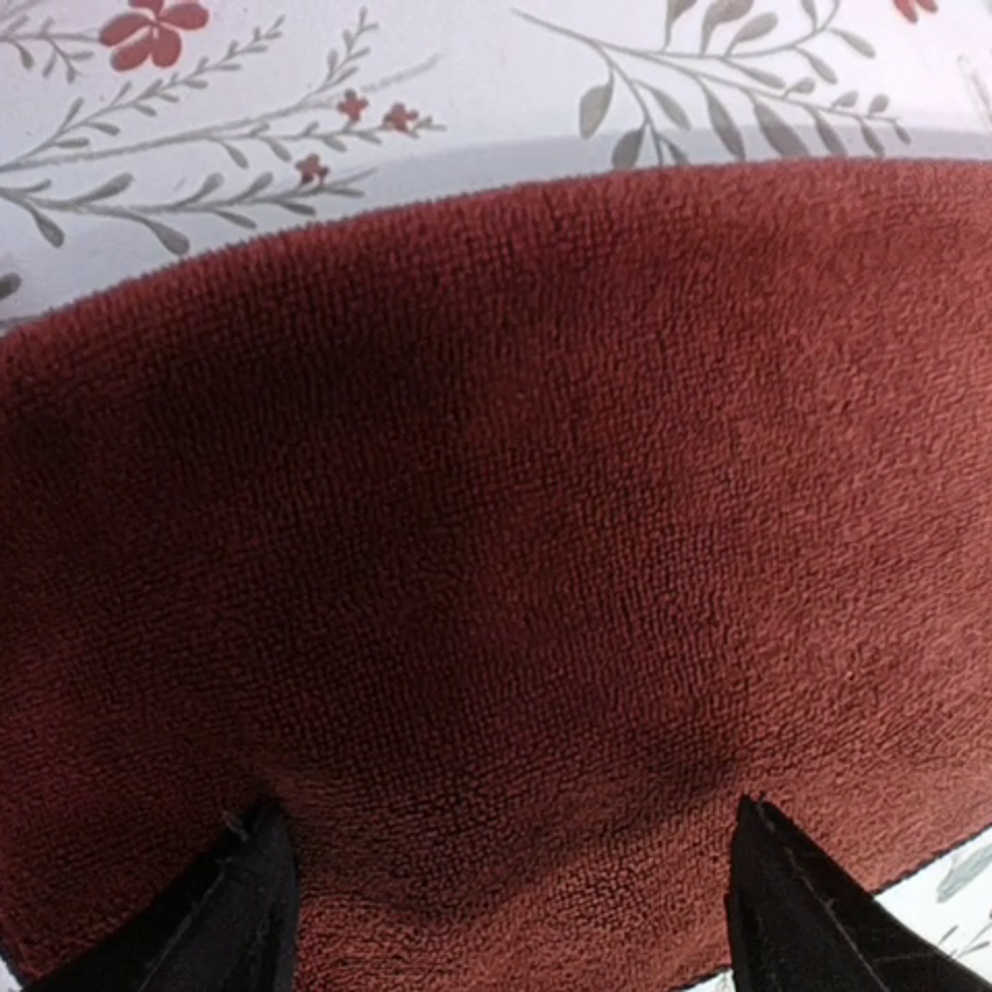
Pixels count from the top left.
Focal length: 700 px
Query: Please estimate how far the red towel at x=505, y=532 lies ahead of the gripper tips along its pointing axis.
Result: about 0.5 in
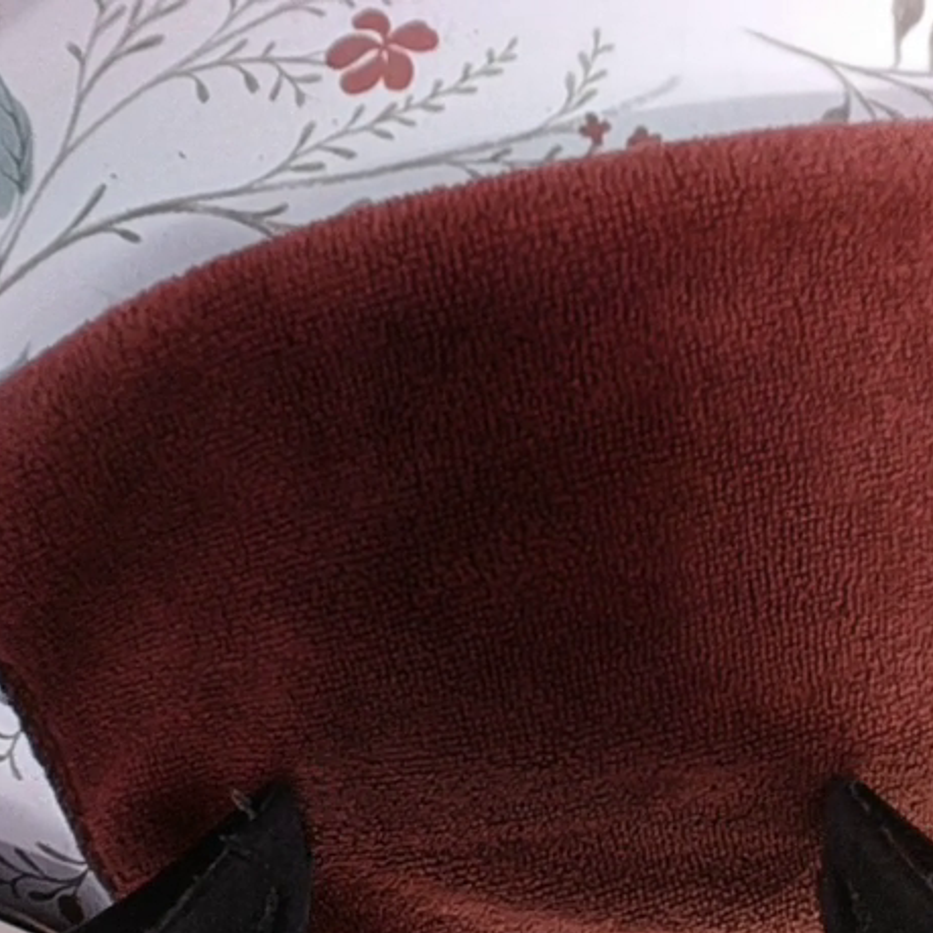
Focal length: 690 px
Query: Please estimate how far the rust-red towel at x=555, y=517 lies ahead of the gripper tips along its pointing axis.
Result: about 0.5 in
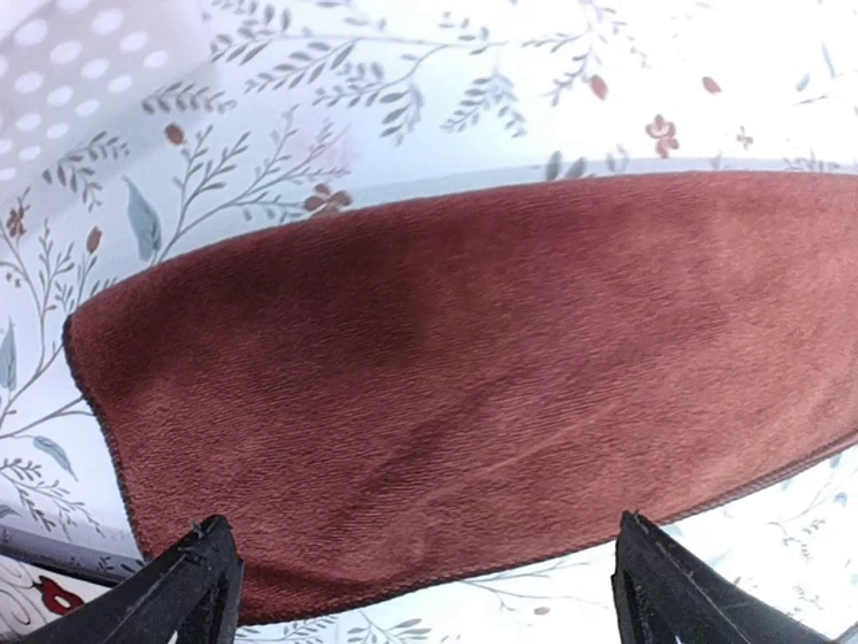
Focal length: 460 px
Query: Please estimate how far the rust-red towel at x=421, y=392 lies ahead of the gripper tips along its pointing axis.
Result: about 2.4 in
